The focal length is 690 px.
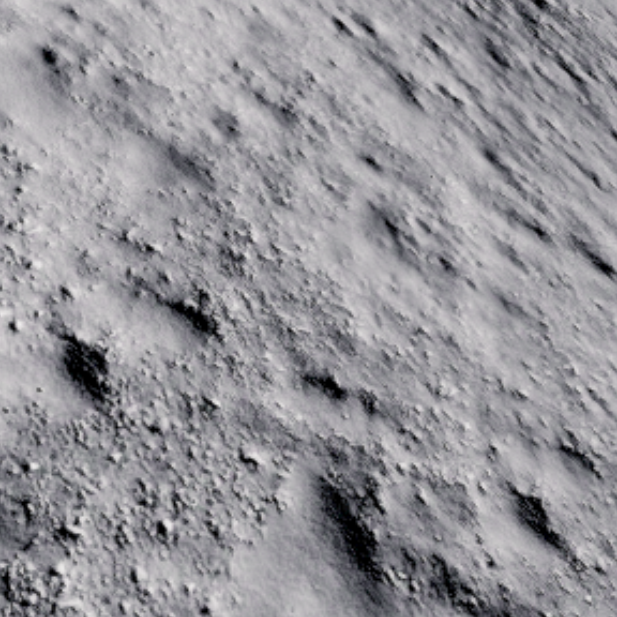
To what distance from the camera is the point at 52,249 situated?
6.46m

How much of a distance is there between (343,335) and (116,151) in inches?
121

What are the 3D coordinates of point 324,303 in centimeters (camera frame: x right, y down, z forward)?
(21, -8, 727)

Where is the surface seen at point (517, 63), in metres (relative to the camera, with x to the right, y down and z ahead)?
(4.88, -5.78, 15.05)

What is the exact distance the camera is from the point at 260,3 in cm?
1152

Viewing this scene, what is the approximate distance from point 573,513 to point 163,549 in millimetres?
3830

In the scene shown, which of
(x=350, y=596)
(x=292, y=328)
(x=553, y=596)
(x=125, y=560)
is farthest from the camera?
(x=292, y=328)

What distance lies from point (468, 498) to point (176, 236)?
3764 millimetres

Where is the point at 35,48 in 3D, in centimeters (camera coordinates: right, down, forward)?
(-295, -294, 819)

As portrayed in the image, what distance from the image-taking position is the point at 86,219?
269 inches

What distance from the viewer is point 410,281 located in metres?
8.05

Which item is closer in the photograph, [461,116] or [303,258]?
[303,258]

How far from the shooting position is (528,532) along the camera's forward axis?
6225 mm

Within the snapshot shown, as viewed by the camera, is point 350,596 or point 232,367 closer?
point 350,596

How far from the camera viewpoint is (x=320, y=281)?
7464 mm

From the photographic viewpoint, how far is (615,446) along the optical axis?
7364 mm

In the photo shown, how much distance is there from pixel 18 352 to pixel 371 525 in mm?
3014

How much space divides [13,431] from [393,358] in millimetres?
3377

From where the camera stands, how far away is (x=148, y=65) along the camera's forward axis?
8.91 metres

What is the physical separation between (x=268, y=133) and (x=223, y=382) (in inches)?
159

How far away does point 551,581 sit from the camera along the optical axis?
5.95m

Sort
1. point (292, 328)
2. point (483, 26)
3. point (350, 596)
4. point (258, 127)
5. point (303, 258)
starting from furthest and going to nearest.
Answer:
point (483, 26)
point (258, 127)
point (303, 258)
point (292, 328)
point (350, 596)

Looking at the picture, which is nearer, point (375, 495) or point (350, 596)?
point (350, 596)
